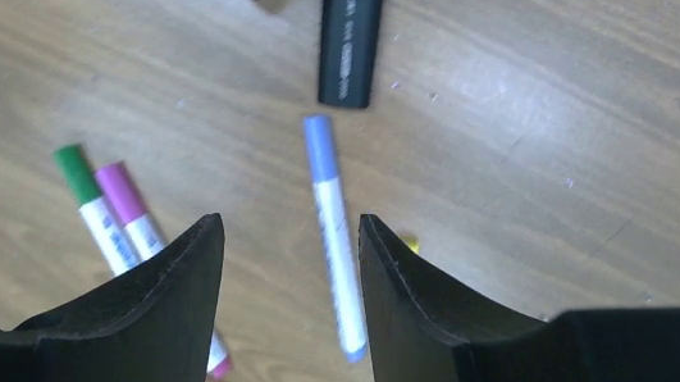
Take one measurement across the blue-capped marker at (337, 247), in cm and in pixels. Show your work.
True size ~ 12.3 cm
Edge pixels: (315, 115), (357, 360)
Size in the image = sqrt((357 - 315)**2 + (360 - 115)**2) = 249 px
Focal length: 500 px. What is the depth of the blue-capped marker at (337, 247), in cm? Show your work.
Distance from the camera = focal length * true size / size in the image = 500 * 12.3 / 249 = 24.7 cm
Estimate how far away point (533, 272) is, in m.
0.239
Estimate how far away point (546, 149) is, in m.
0.229
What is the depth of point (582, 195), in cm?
23.0
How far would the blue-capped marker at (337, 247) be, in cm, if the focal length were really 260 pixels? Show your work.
Distance from the camera = focal length * true size / size in the image = 260 * 12.3 / 249 = 12.8 cm
